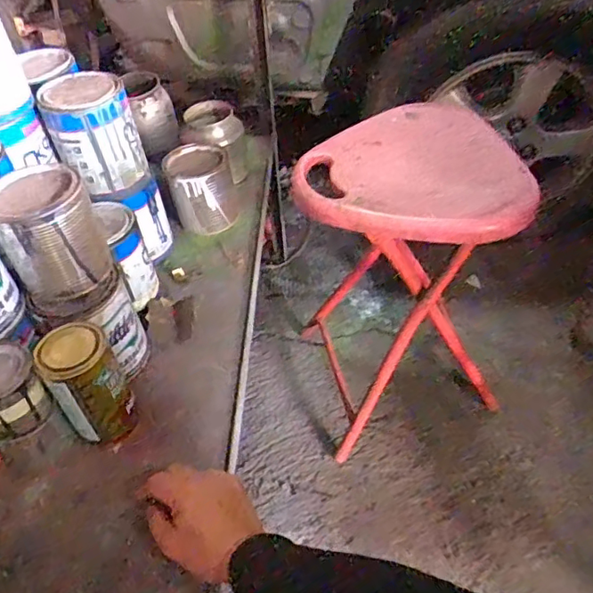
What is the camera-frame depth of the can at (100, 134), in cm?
72.8
